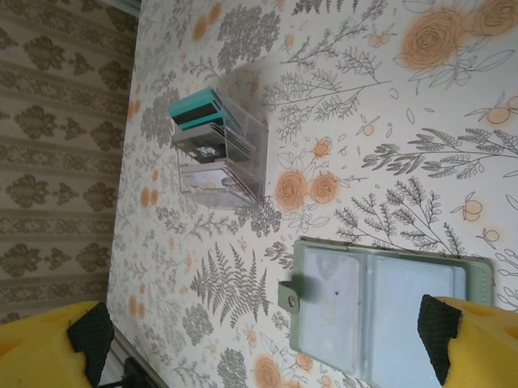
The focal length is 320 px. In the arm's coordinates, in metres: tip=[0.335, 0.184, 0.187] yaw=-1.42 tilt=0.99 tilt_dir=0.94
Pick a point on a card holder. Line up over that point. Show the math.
Card holder: at (380, 319)
Spot straight below the gripper: (448, 278)
Offset right in the image: about -0.051 m
Offset up in the image: about -0.033 m
Image right, in the arm's axes = (cos(yaw), sin(yaw)) = (cos(-1.42), sin(-1.42)) = (0.150, -0.989)
Image up, in the arm's axes = (-sin(yaw), cos(yaw)) = (0.989, 0.150)
Move = offset right * image right + offset up * image up = -0.051 * (0.150, -0.989) + (-0.033) * (0.989, 0.150) = (-0.040, 0.045) m
Target = tip + move = (0.335, 0.184) + (-0.040, 0.045) = (0.295, 0.229) m
Distance to move = sqrt((-0.040)^2 + 0.045^2) = 0.060 m
Already lined up (within 0.02 m)? 0.060 >= 0.02, so no
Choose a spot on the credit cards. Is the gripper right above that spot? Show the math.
Credit cards: at (214, 145)
Spot straight below the gripper: (448, 278)
Offset right in the image: about -0.200 m
Offset up in the image: about 0.134 m
Image right, in the arm's axes = (cos(yaw), sin(yaw)) = (cos(-1.42), sin(-1.42)) = (0.150, -0.989)
Image up, in the arm's axes = (-sin(yaw), cos(yaw)) = (0.989, 0.150)
Move = offset right * image right + offset up * image up = -0.200 * (0.150, -0.989) + 0.134 * (0.989, 0.150) = (0.103, 0.218) m
Target = tip + move = (0.335, 0.184) + (0.103, 0.218) = (0.438, 0.402) m
Distance to move = sqrt(0.103^2 + 0.218^2) = 0.241 m
Lined up (within 0.02 m)? 0.241 >= 0.02, so no
